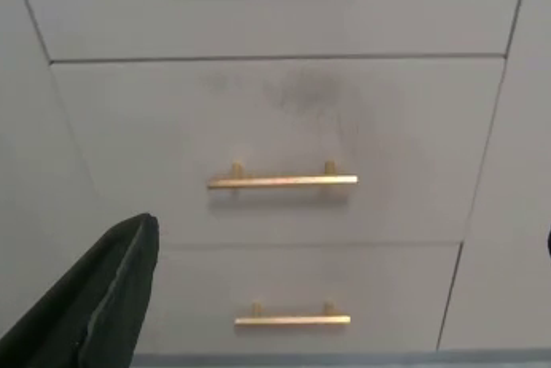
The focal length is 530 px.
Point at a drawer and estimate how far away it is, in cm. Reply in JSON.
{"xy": [121, 5], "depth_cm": 42.5}
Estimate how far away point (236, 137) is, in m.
0.52
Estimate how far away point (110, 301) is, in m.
0.10
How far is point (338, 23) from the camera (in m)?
0.44
